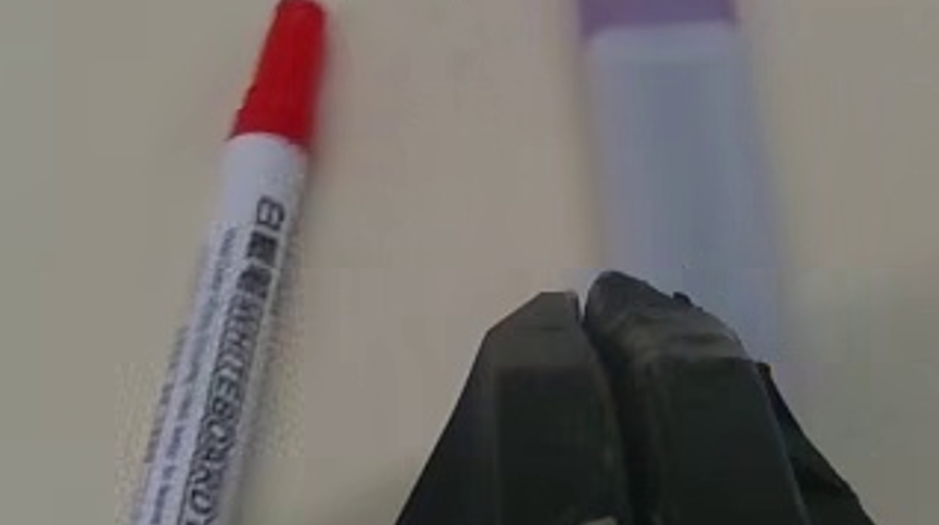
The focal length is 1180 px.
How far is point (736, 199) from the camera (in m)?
0.19
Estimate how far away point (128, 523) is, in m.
0.17
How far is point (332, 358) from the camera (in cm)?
19.6
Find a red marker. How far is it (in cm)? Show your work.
Pixel: (190, 470)
Opposite edges: (159, 390), (260, 413)
Size in the image = √((260 − 159)² + (413 − 390)²) = 104 px
Real size ≈ 1.6 cm
Distance = focal length × real size ÷ size in the image = 1180 × 1.6 ÷ 104 = 18.2 cm
